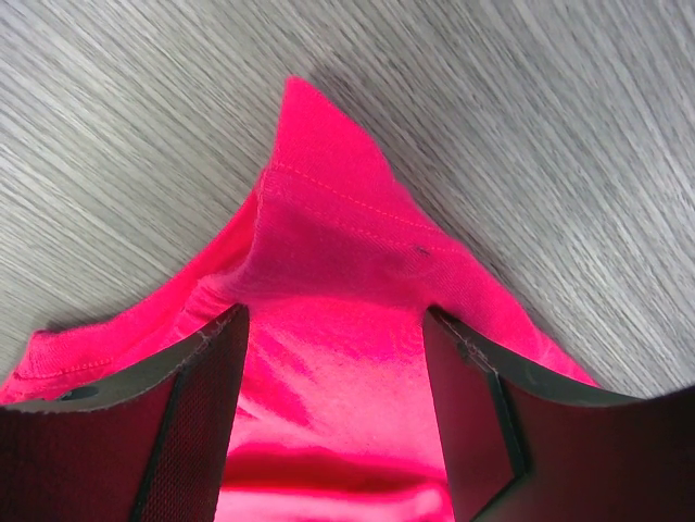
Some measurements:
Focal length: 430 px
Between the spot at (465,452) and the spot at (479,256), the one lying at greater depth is the spot at (479,256).
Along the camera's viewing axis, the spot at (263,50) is 4 in out.
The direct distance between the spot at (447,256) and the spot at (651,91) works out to 3 in.
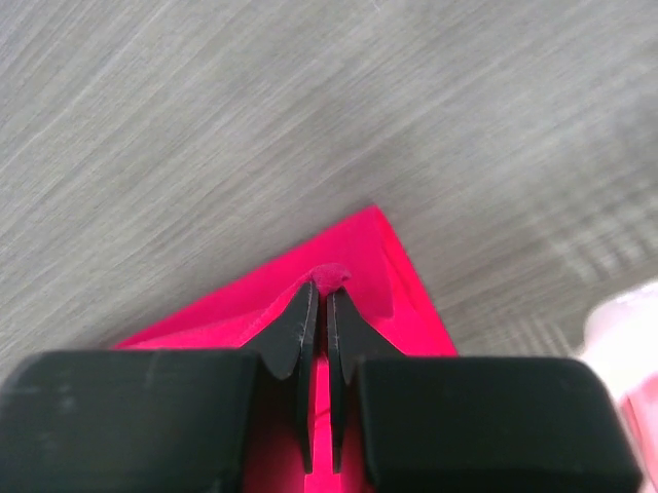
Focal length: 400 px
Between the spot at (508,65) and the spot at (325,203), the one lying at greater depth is the spot at (325,203).
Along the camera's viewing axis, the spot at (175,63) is 9 in out.
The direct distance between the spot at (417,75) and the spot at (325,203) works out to 3 in.
